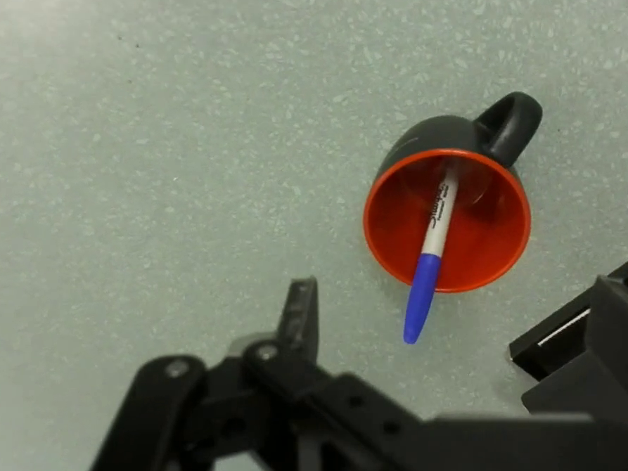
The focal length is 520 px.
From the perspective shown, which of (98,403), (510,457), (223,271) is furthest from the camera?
(98,403)

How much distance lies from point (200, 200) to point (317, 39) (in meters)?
0.16

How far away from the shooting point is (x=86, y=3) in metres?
0.35

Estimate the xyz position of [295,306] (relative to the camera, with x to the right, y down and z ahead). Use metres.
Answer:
(-0.005, 0.019, 0.138)

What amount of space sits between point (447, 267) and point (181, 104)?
8.49 inches

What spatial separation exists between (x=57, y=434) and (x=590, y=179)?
62.5 cm

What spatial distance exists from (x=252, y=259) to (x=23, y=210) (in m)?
0.20

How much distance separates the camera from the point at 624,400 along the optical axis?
1.075 ft

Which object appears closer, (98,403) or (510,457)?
(510,457)

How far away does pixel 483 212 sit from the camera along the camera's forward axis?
0.33 metres

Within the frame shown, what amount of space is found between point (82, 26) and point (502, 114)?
11.03 inches

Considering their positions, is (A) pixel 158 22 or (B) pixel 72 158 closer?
(A) pixel 158 22

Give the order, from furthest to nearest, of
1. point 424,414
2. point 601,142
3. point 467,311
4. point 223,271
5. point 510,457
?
point 424,414
point 223,271
point 467,311
point 601,142
point 510,457

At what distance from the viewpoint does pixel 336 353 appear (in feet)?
1.52

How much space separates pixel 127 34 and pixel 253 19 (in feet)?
0.29

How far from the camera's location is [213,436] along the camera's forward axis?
114mm

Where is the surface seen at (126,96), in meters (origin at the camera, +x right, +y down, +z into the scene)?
(-0.132, -0.099, 0.377)

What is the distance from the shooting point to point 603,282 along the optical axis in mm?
147

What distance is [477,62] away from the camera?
31.1 cm

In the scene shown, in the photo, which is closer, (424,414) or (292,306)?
(292,306)

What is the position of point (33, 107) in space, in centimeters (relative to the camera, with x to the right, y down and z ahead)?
(-20.7, -9.5, 40.0)

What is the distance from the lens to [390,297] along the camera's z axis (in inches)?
16.45

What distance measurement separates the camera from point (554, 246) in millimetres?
360
